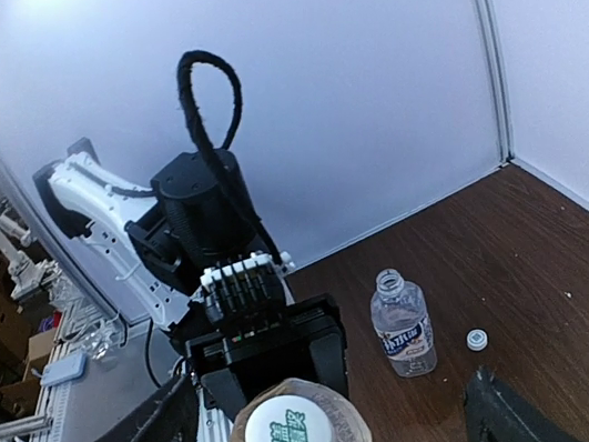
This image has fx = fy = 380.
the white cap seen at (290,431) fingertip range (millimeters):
23
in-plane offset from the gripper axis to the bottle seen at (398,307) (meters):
0.080 right, 0.194 down
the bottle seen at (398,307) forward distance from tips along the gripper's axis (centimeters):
26.6
